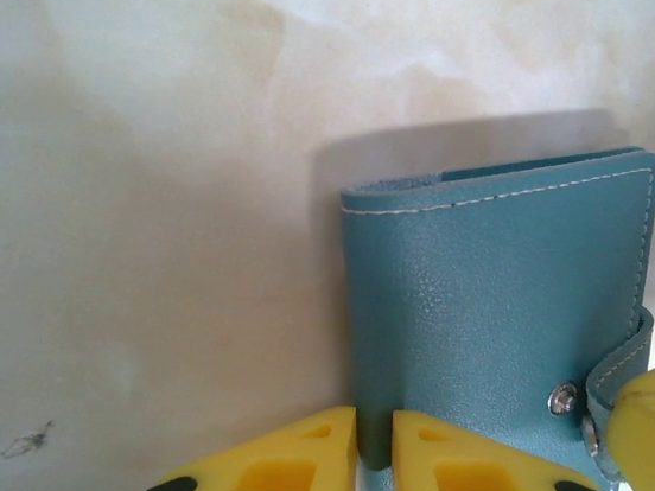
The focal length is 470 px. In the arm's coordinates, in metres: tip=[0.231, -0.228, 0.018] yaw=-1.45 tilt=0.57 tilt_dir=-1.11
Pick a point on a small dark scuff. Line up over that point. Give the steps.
Small dark scuff: at (32, 441)
Going straight down, the gripper lands at: (375, 431)
Gap right in the picture ≈ -0.055 m
Gap up in the picture ≈ 0.013 m (measured in the arm's xy plane; from this camera angle, the point appears below the landing spot)
Picture right, in the arm's axes = (cos(yaw), sin(yaw)) = (cos(-1.45), sin(-1.45)) = (0.121, -0.993)
Picture up, in the arm's axes = (-sin(yaw), cos(yaw)) = (0.993, 0.121)
Move = gap right · picture right + gap up · picture up = -0.055 · (0.121, -0.993) + 0.013 · (0.993, 0.121) = (0.006, 0.056) m
New position = tip + move = (0.231, -0.228) + (0.006, 0.056) = (0.237, -0.172) m
Distance to move = √(0.006² + 0.056²) = 0.056 m
Lined up already (within 0.02 m)? 0.056 ≥ 0.02, so no
